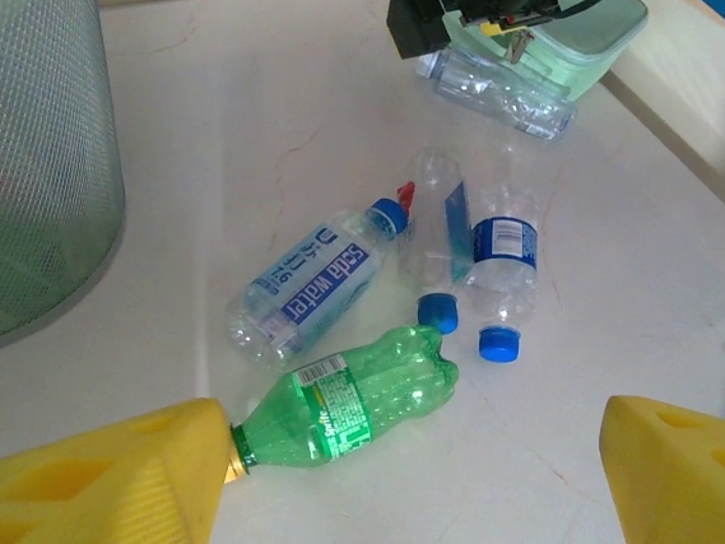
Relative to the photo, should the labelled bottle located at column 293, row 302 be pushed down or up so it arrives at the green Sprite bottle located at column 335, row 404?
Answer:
down
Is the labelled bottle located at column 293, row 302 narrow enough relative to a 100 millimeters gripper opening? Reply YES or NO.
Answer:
YES
